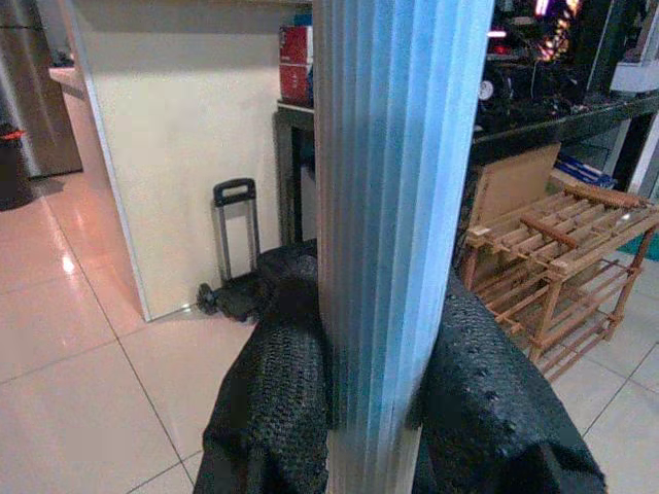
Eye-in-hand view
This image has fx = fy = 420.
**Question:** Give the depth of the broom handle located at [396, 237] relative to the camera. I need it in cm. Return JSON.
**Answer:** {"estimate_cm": 5.9}

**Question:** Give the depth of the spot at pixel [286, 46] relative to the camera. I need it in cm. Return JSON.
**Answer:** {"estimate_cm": 127.1}

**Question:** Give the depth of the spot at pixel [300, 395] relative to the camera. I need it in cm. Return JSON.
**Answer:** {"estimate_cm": 6.3}

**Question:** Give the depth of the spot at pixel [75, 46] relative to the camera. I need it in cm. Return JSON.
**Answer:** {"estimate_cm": 100.2}

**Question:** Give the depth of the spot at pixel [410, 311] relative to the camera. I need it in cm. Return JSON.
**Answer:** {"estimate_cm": 6.5}

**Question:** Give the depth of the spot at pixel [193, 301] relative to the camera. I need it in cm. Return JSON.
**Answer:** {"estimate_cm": 145.2}

